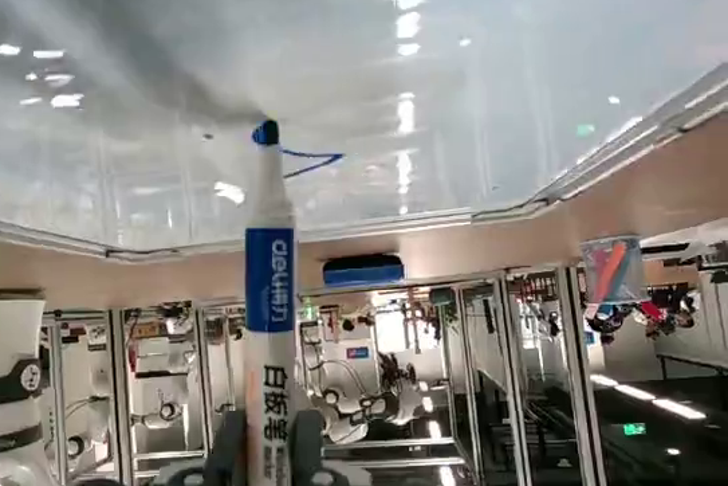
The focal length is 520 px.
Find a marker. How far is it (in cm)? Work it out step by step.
Location: (270, 286)
Edges: (246, 351), (294, 351)
Apparent span = 294 - 246 = 48 px
Actual span ≈ 1.3 cm
Distance from the camera = focal length * actual span / apparent span = 520 * 1.3 / 48 = 14.1 cm
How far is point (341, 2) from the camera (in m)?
0.09
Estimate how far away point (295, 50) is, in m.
0.11
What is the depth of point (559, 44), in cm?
11.9
